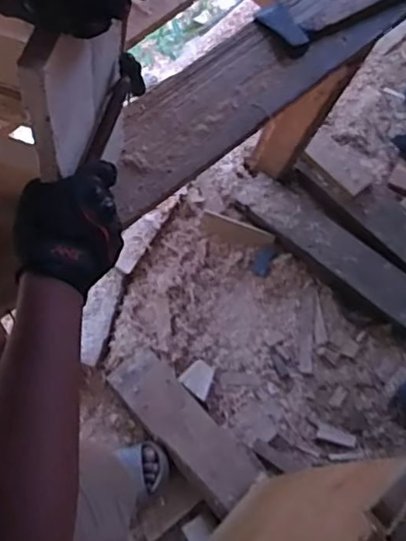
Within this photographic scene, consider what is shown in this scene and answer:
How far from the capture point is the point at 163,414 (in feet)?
4.274

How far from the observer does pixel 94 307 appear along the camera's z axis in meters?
1.361

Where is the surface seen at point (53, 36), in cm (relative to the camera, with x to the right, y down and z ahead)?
(-10.5, -16.5, 38.7)

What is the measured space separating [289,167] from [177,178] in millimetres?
764

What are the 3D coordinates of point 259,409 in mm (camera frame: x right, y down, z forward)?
(127, 320, 1424)

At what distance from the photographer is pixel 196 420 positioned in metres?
1.317

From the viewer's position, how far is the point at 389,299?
149.9cm

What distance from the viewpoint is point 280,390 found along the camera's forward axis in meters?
1.476

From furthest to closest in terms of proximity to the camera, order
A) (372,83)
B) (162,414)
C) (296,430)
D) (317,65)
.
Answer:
(372,83) > (296,430) > (162,414) > (317,65)

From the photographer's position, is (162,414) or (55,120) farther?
(162,414)

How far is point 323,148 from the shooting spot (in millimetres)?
1547

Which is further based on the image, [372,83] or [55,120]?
[372,83]

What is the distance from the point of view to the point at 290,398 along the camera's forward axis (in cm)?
147.2

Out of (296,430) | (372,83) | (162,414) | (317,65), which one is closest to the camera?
(317,65)

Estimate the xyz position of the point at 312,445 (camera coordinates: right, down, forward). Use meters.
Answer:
(0.244, 0.395, 1.416)

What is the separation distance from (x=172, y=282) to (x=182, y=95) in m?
0.677

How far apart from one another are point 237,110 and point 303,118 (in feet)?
1.689

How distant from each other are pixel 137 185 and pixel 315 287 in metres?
0.830

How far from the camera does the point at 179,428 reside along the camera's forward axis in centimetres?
128.6

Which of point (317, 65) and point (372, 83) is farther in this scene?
point (372, 83)

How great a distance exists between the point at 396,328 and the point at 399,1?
0.779 metres

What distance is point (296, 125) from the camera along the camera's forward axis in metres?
1.398

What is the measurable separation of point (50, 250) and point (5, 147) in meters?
0.375
